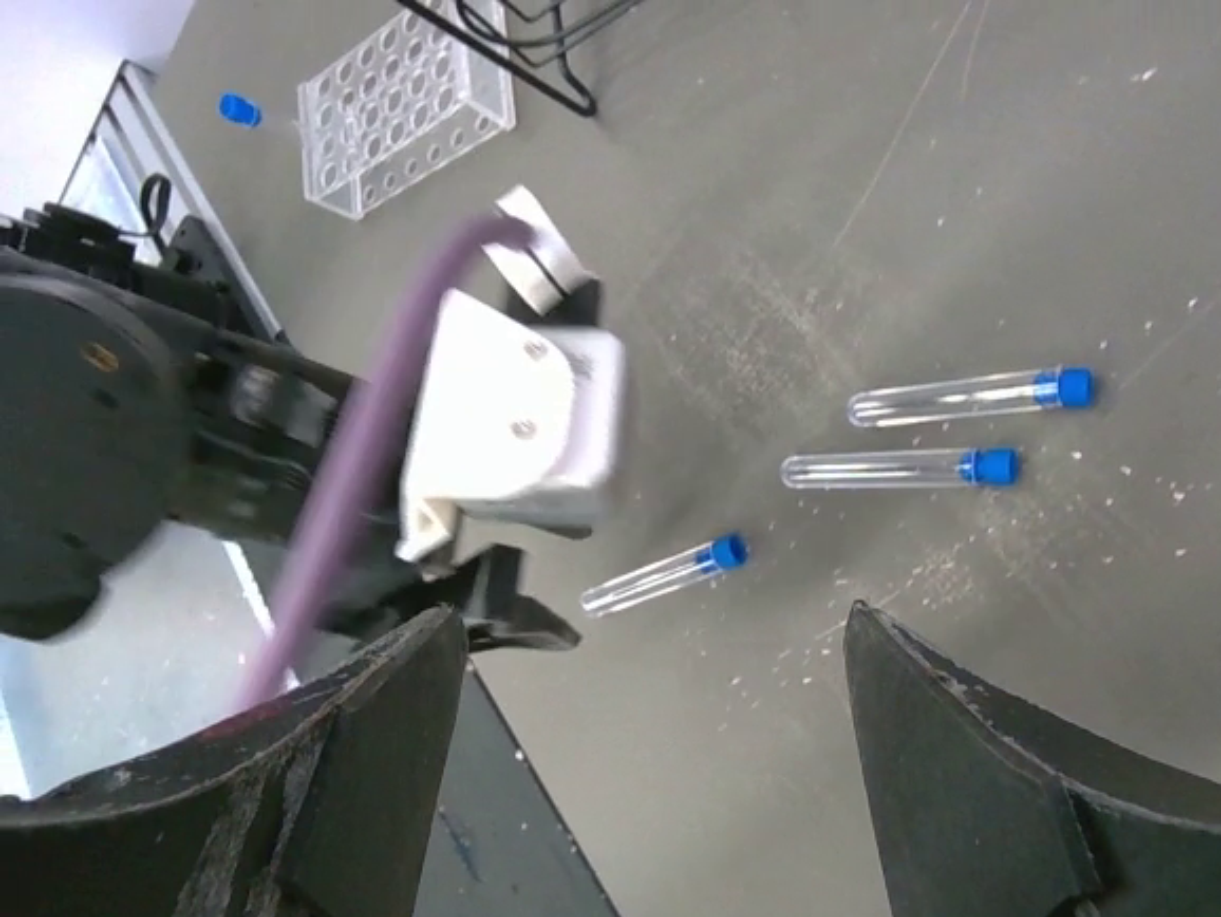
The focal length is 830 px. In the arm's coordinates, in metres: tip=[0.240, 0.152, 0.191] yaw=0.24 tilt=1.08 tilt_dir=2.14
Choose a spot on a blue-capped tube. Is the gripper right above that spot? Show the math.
Blue-capped tube: at (725, 554)
Spot straight below the gripper: (919, 619)
Error right in the picture: about -0.075 m
Error up in the picture: about 0.026 m
Picture right, in the arm's axes = (cos(yaw), sin(yaw)) = (cos(0.24), sin(0.24)) = (0.971, 0.238)
Picture up, in the arm's axes = (-sin(yaw), cos(yaw)) = (-0.238, 0.971)
Move = error right * picture right + error up * picture up = -0.075 * (0.971, 0.238) + 0.026 * (-0.238, 0.971) = (-0.079, 0.007) m
Target = tip + move = (0.240, 0.152) + (-0.079, 0.007) = (0.161, 0.159) m
Distance to move = sqrt((-0.079)^2 + 0.007^2) = 0.079 m
Lined up (within 0.02 m)? 0.079 >= 0.02, so no
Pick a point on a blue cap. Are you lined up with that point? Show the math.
Blue cap: at (993, 465)
Spot straight below the gripper: (919, 619)
Error right in the picture: about 0.030 m
Error up in the picture: about 0.052 m
Picture right, in the arm's axes = (cos(yaw), sin(yaw)) = (cos(0.24), sin(0.24)) = (0.971, 0.238)
Picture up, in the arm's axes = (-sin(yaw), cos(yaw)) = (-0.238, 0.971)
Move = error right * picture right + error up * picture up = 0.030 * (0.971, 0.238) + 0.052 * (-0.238, 0.971) = (0.017, 0.058) m
Target = tip + move = (0.240, 0.152) + (0.017, 0.058) = (0.257, 0.210) m
Distance to move = sqrt(0.017^2 + 0.058^2) = 0.060 m
Lined up (within 0.02 m)? 0.060 >= 0.02, so no
